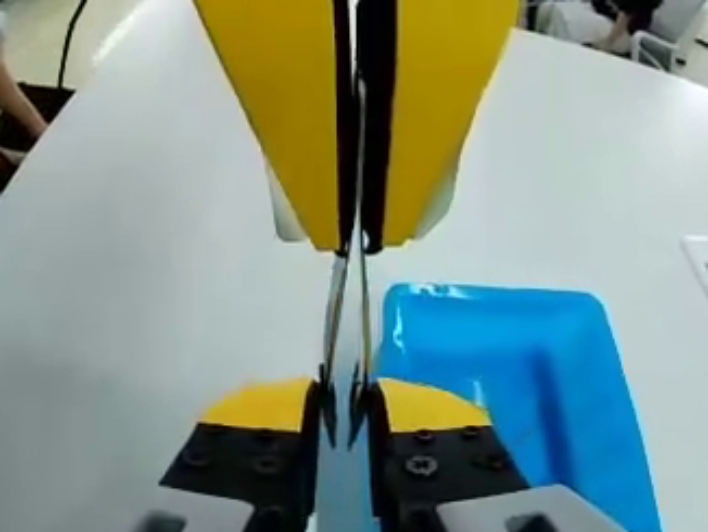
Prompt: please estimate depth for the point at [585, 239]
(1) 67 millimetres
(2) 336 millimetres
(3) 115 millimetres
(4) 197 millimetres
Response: 2

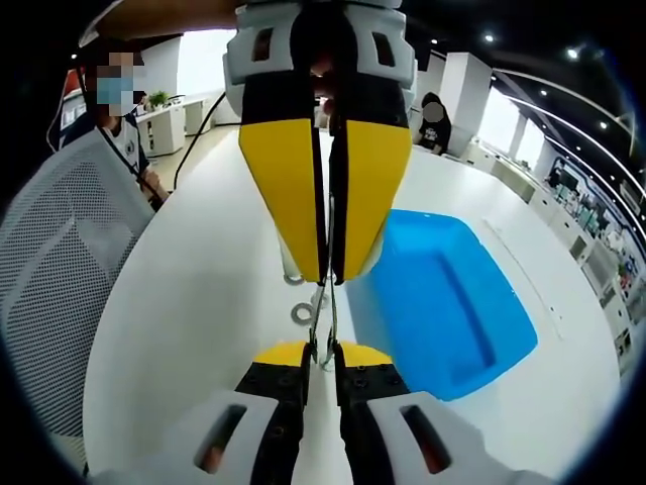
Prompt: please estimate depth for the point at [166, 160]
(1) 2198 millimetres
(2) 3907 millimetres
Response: 1

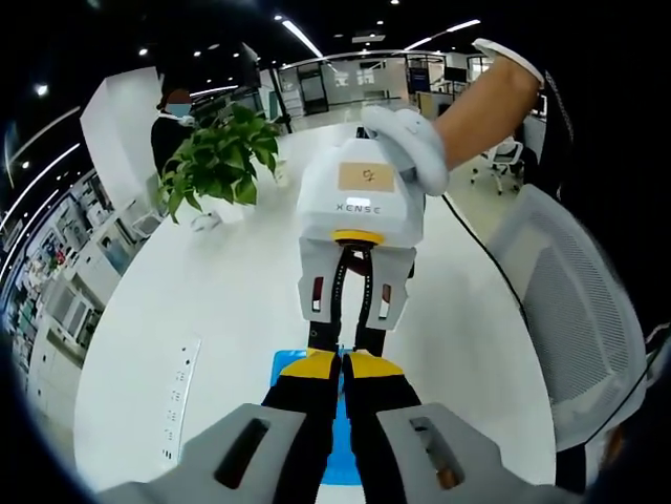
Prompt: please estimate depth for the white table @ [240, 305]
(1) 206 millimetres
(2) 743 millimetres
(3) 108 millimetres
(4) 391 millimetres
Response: 4

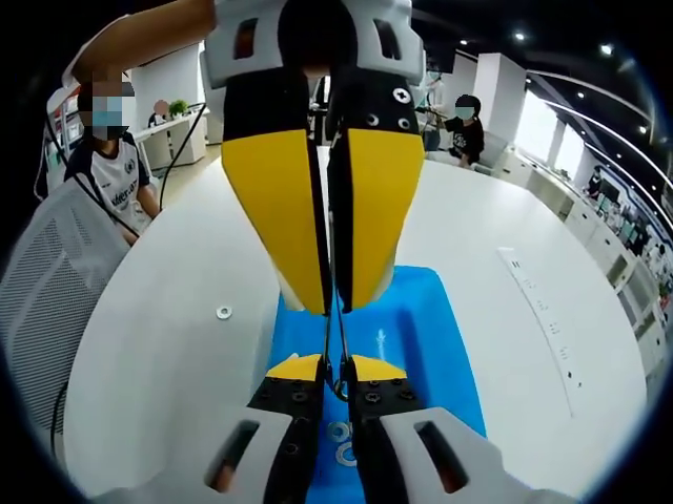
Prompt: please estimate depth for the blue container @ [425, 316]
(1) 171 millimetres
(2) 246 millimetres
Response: 1

